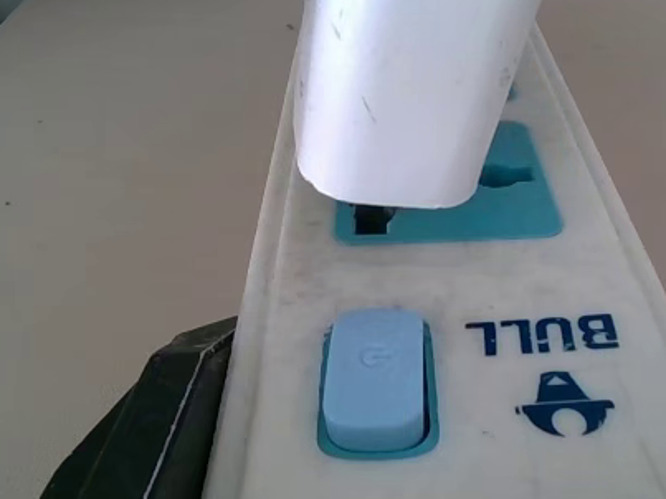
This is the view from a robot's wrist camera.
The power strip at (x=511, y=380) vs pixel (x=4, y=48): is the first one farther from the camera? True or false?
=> false
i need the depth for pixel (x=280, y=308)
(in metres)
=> About 0.08 meters from the camera.
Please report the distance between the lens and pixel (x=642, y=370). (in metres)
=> The camera is 0.07 meters from pixel (x=642, y=370).
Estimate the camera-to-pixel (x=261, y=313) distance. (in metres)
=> Roughly 0.08 meters from the viewpoint.
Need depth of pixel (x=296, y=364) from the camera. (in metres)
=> I'd estimate 0.08 meters.
